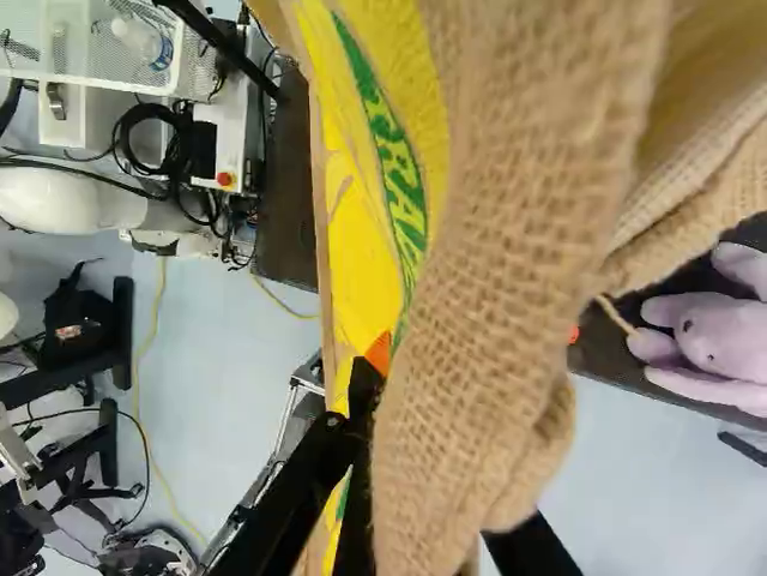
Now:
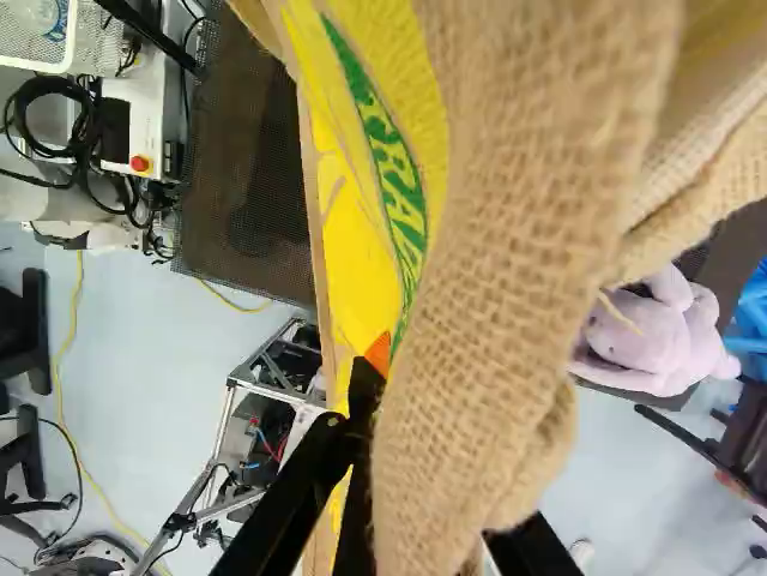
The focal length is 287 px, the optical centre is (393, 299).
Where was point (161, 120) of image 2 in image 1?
[243, 140]
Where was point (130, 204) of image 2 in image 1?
[213, 216]
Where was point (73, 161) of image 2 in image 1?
[166, 178]
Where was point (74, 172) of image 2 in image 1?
[169, 187]
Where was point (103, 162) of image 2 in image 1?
[193, 178]
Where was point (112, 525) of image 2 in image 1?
[172, 516]
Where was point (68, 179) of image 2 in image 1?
[164, 193]
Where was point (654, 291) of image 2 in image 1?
[758, 291]
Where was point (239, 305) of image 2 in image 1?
[295, 312]
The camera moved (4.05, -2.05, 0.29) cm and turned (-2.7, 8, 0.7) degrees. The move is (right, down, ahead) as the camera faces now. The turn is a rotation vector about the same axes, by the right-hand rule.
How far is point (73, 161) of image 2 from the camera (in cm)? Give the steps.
Match in image 1: (166, 178)
Lens distortion: too large to triangulate
Estimated depth ≈ 56.6 cm
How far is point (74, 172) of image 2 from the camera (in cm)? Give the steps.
Match in image 1: (169, 187)
Lens distortion: too large to triangulate
Estimated depth ≈ 55.3 cm
